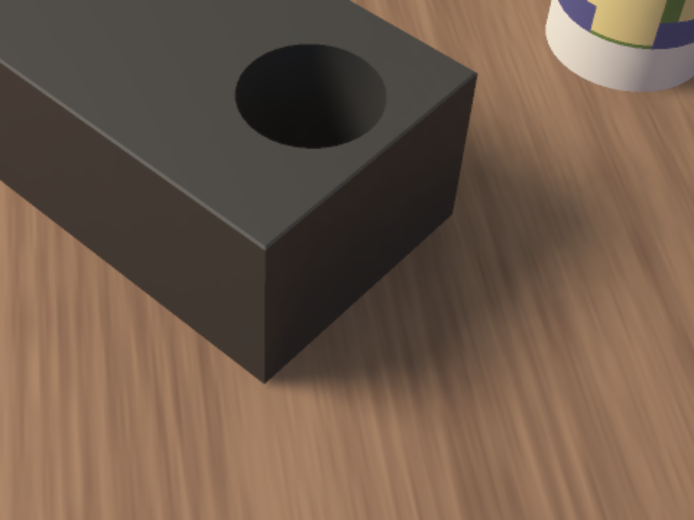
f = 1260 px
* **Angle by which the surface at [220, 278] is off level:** 90°
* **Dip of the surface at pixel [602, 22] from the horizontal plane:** 90°
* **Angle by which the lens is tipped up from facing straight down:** 39°
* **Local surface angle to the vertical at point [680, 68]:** 0°
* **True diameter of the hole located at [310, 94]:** 0.03 metres
